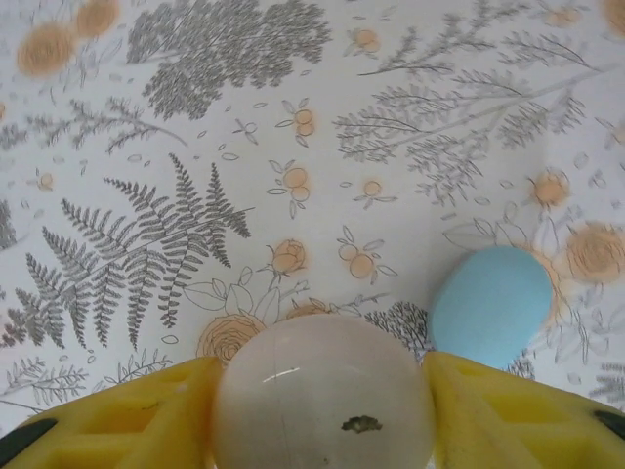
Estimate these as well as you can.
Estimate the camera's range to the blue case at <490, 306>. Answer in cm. roughly 16.3 cm
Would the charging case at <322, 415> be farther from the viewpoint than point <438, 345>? no
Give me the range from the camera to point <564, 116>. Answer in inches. roughly 7.9 in
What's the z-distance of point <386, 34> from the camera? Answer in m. roughly 0.224 m
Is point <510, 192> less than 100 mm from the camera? no
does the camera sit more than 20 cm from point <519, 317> no
